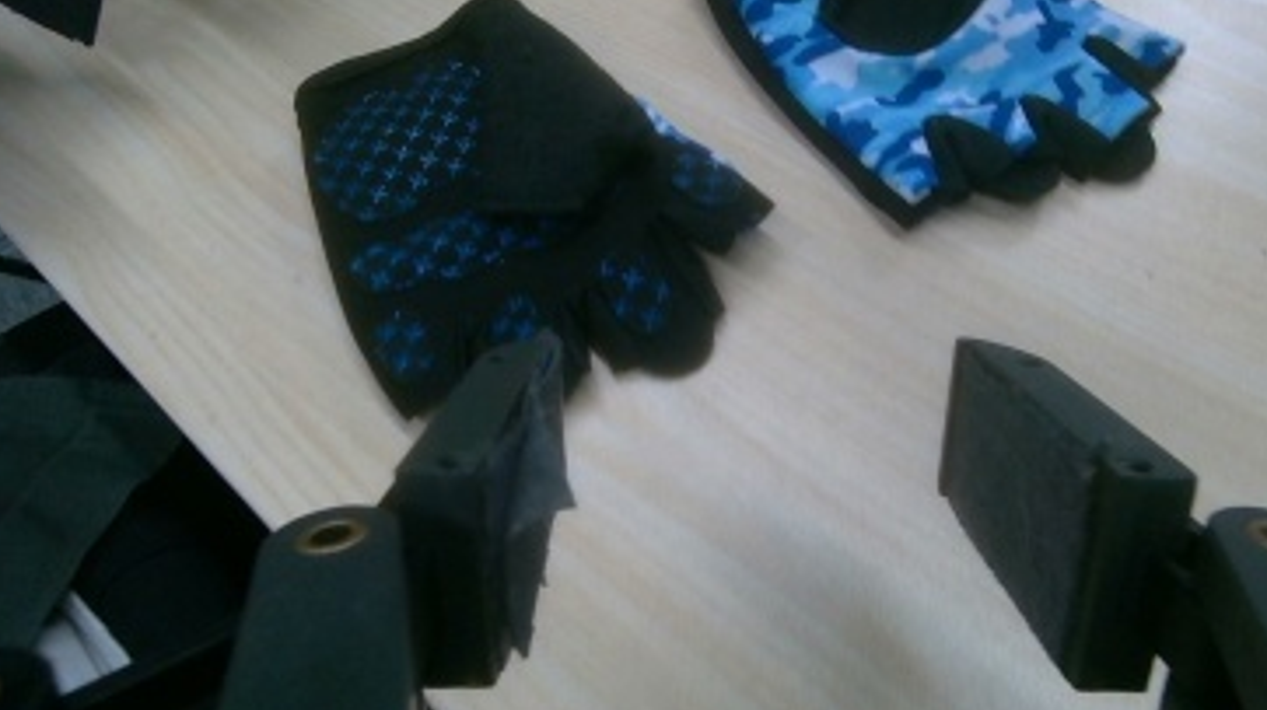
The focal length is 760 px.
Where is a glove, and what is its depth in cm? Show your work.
Position in the image: (967, 89)
Endpoints: (757, 73), (1163, 73)
Size in the image = 1163 − 757 = 406 px
Real size ≈ 10.1 cm
Depth = focal length × real size / size in the image = 760 × 10.1 / 406 = 18.9 cm
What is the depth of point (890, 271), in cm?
16.7
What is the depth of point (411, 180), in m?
0.182
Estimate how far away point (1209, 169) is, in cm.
17.4
